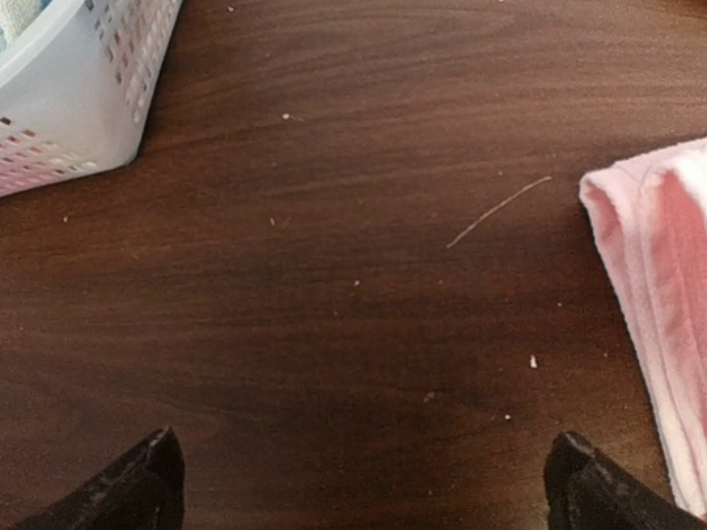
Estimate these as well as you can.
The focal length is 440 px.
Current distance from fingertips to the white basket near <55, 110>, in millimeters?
163 millimeters

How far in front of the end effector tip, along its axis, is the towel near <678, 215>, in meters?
0.055 meters

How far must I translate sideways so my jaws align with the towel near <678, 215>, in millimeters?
right: 109 millimeters

